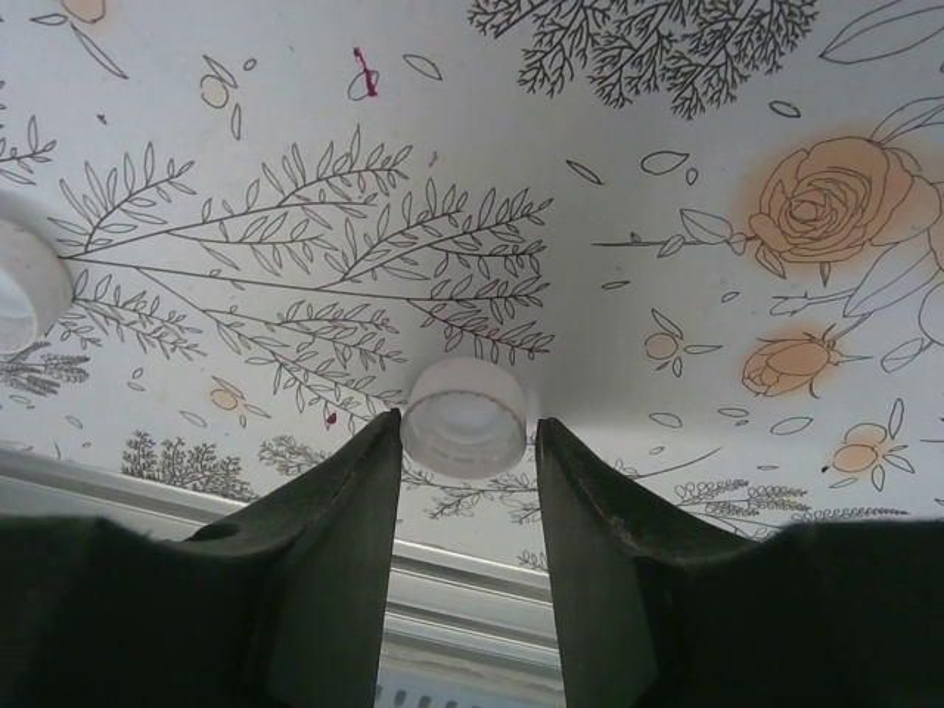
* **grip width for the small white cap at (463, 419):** 3.1 cm
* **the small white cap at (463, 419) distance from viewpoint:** 14.3 cm
